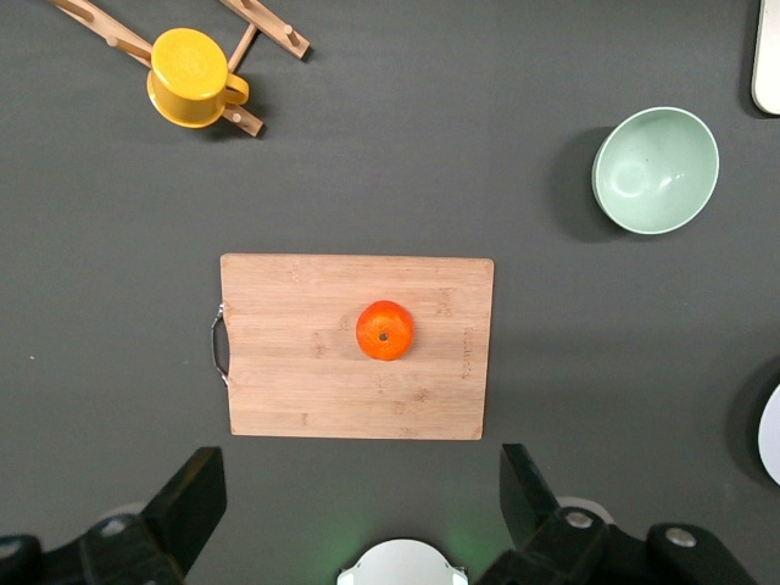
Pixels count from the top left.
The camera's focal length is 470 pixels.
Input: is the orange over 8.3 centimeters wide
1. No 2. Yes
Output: 1
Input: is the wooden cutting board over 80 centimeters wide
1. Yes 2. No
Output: 2
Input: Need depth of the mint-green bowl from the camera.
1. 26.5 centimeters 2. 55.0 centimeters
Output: 2
